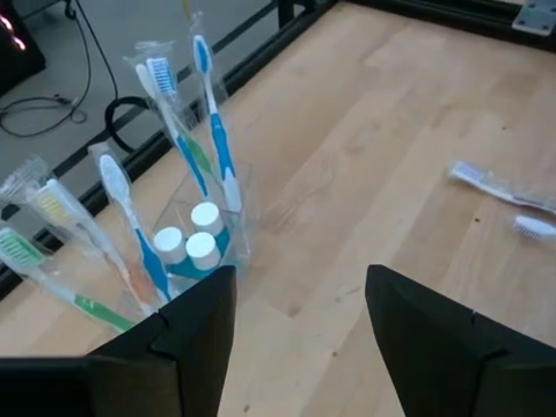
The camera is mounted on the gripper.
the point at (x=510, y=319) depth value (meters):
0.33
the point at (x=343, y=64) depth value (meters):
0.56
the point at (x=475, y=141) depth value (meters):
0.45
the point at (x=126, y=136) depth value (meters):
1.72
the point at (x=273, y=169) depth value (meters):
0.45
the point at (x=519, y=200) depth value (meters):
0.40
